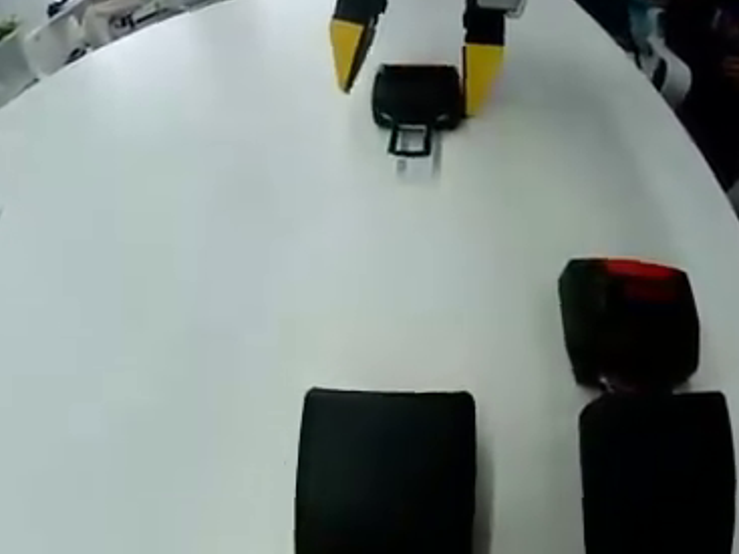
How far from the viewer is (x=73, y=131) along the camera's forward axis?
0.34 m

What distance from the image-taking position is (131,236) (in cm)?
22.2

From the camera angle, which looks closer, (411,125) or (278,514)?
(278,514)

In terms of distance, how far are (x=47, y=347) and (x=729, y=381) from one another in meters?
0.35

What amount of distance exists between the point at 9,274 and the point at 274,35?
320 mm

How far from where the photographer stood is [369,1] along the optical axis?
215 millimetres

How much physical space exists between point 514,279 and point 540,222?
0.125 ft

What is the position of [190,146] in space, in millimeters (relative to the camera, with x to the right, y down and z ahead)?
(-120, -95, 266)

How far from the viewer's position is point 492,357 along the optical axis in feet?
0.52

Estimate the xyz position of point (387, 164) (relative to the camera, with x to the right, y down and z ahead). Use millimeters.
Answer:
(10, -62, 226)

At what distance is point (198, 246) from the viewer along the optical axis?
8.18 inches

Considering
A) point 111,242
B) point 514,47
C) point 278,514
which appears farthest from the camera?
point 514,47

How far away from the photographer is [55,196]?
0.892 ft

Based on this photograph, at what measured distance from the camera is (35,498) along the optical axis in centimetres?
13.7

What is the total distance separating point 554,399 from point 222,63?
38.1cm

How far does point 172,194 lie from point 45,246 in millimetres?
109

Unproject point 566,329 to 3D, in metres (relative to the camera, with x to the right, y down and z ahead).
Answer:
(0.074, 0.017, 0.147)

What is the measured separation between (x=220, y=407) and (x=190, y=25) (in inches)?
21.61

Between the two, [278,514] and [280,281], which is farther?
[280,281]

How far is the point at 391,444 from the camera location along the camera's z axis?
4.47 inches

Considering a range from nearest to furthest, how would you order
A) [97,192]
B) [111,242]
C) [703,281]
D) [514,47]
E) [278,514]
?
[278,514]
[703,281]
[111,242]
[97,192]
[514,47]

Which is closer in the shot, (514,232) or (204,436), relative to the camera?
(204,436)

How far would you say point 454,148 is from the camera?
0.23 meters
